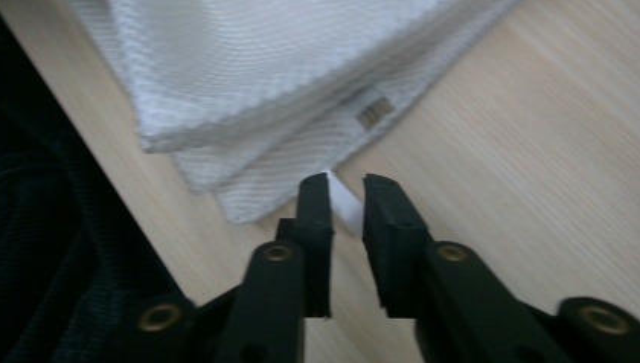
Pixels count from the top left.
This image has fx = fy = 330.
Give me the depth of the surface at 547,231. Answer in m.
It's about 0.133 meters away.
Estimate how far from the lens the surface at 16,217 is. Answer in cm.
That's 19.9 centimeters.
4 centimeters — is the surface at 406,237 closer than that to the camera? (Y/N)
N
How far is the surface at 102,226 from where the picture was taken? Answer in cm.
Around 16.1 centimeters.
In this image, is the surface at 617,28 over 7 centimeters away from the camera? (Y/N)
Y
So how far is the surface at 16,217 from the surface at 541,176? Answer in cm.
28.5 centimeters or so.
